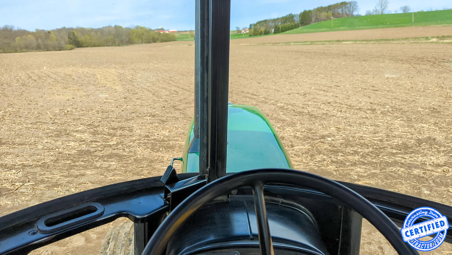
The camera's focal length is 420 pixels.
- Give the depth of the green tractor hood @ x=243, y=142 relative to the camera. Answer in meters. Tell me briefly.
- Depth: 2.60 m.
